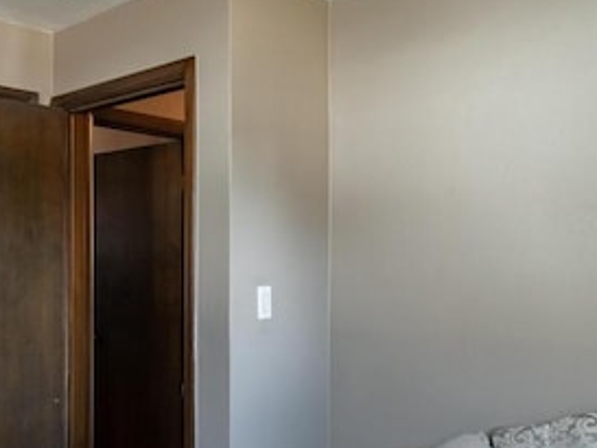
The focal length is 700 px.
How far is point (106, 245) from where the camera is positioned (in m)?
4.23

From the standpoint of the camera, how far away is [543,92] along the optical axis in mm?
2489

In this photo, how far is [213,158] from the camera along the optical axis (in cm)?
251

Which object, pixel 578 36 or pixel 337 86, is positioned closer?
pixel 578 36

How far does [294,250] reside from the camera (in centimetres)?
274

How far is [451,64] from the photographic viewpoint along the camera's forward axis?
2.68 m

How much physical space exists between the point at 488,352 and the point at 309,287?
694 mm

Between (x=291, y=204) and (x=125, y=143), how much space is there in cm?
186

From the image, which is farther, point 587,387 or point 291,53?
point 291,53

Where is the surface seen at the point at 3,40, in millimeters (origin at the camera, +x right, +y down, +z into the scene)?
(-1306, -813, 2996)

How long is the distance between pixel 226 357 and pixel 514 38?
1449 millimetres

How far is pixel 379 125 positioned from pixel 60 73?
145cm

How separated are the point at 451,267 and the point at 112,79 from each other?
5.03 ft

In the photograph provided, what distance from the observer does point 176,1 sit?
2672mm

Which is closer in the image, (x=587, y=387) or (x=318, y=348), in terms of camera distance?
(x=587, y=387)

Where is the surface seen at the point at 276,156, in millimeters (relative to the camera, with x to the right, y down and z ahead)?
(-95, -249, 2671)

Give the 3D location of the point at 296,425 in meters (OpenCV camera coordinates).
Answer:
(-0.02, 0.78, 2.70)

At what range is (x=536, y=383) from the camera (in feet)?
7.94

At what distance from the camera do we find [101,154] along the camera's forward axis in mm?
4278

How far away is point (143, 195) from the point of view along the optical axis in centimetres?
406

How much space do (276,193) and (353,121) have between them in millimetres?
475
